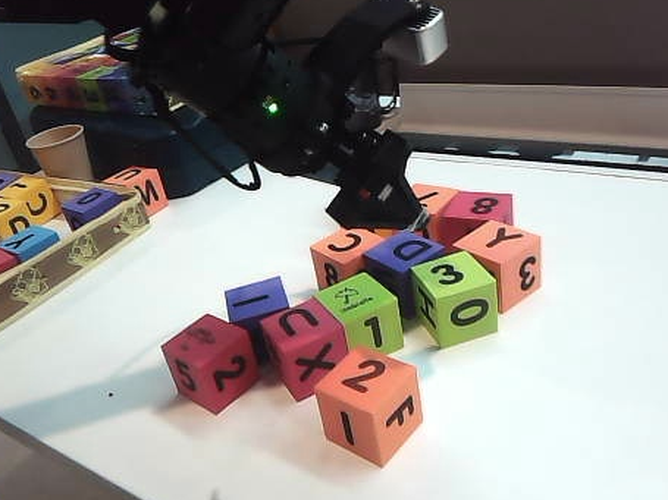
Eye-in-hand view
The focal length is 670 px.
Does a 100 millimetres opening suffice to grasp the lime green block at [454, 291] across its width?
yes

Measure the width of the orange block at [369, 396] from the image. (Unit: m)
0.074 metres

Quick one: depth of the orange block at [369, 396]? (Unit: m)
0.431 metres

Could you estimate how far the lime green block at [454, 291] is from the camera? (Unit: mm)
512 millimetres

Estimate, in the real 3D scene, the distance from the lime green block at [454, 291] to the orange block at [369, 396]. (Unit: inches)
5.1 inches

